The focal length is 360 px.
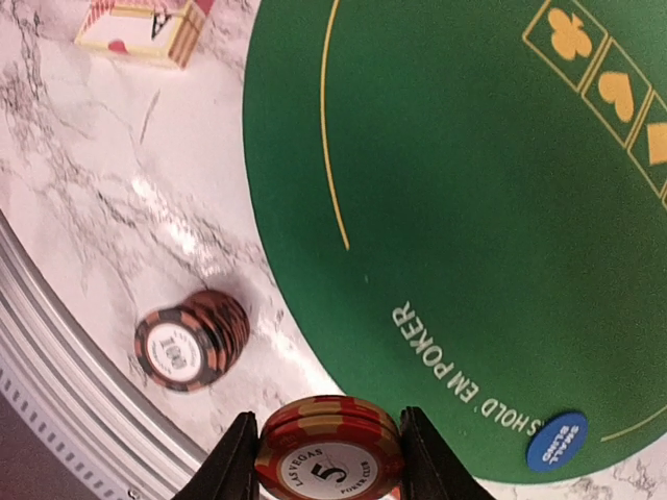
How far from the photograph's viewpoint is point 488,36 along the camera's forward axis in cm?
14.8

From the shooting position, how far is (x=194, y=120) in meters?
0.160

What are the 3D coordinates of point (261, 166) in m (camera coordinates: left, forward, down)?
(0.030, 0.161, -0.038)

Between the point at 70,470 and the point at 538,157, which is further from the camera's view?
the point at 70,470

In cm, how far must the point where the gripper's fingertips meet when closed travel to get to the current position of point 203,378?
7.0

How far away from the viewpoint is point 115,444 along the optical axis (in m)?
0.194

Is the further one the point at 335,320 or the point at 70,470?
the point at 70,470

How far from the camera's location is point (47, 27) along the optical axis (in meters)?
0.152

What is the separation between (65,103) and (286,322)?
18.0cm

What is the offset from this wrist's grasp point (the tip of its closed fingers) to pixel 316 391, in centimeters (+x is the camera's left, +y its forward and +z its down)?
(0.6, 8.6, 2.4)

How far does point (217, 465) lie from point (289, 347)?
0.363 feet

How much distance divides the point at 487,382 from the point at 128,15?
268 mm

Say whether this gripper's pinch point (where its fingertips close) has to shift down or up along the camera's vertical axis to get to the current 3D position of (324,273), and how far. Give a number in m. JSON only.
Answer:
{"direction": "up", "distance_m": 0.040}

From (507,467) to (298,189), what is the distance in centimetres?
21.5

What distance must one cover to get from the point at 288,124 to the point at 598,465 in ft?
1.054

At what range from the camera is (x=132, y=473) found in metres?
0.197

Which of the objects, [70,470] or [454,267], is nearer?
[454,267]

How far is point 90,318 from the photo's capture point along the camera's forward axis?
17.8 centimetres

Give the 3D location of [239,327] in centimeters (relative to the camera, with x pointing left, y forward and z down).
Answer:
(3.9, 15.8, 3.6)

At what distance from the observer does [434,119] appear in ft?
0.510

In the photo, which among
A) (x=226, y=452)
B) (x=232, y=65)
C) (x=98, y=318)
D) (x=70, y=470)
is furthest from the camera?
(x=70, y=470)

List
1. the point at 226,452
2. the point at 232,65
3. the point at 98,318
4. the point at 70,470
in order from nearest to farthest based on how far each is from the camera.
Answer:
the point at 226,452 → the point at 232,65 → the point at 98,318 → the point at 70,470

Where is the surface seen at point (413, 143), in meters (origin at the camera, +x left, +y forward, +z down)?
(-0.040, 0.157, -0.048)

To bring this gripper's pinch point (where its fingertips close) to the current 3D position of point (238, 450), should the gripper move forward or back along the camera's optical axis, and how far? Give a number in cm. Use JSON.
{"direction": "back", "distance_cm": 2.1}

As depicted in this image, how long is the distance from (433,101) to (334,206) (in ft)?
0.226

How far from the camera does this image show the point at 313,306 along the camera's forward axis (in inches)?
6.70

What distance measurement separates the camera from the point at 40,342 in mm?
184
